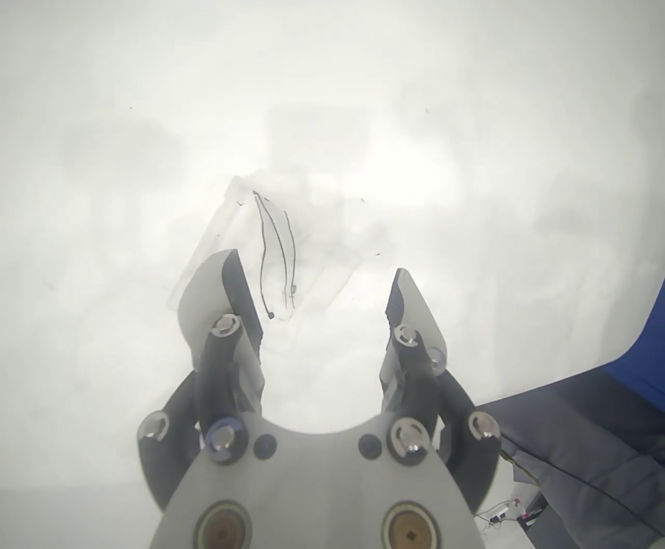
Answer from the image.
Range to the point at (293, 364)? (Unit: centimeters)
24.1 centimetres
The point at (346, 269): more than 50 centimetres from the lens or not? Return a boolean.
false
Can you tell how far the point at (574, 479) is from the camera? (Unit: centimeters)
40.2 centimetres
Give me the depth of the point at (303, 344). (Unit: centimeters)
23.5 centimetres
camera to the point at (177, 267) longer than camera to the point at (188, 93)? Return a boolean.
true
Depth reading at the point at (272, 284)? (Unit: centimeters)
20.8 centimetres
